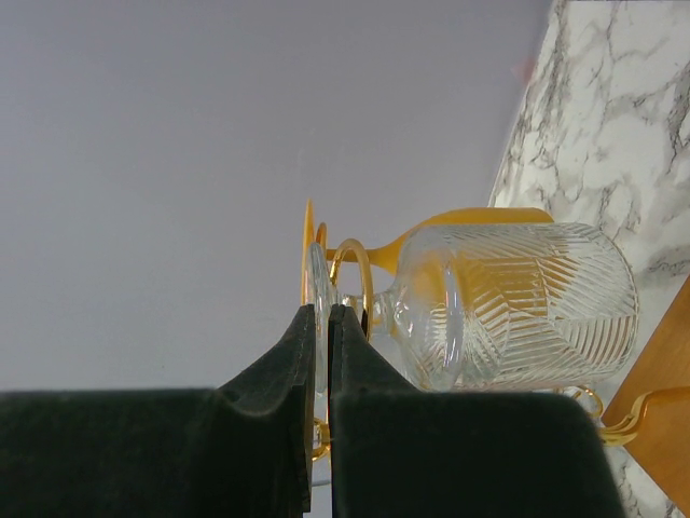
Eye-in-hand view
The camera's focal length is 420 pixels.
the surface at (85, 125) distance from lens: 486 millimetres
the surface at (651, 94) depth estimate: 395 millimetres
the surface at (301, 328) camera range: 119 millimetres
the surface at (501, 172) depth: 621 millimetres
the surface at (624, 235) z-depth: 422 millimetres
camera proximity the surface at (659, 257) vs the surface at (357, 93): the surface at (659, 257)
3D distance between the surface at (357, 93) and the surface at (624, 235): 348 millimetres
